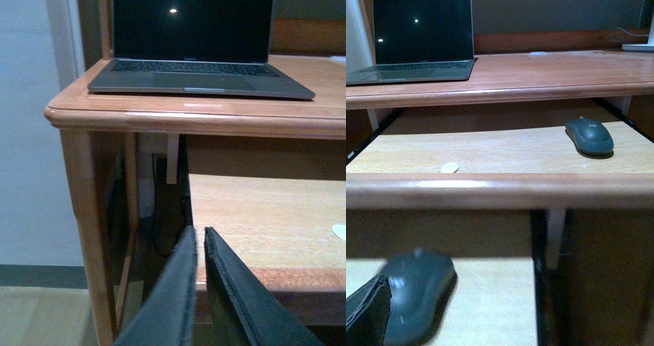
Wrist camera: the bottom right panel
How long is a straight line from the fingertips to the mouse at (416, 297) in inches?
7.2 inches.

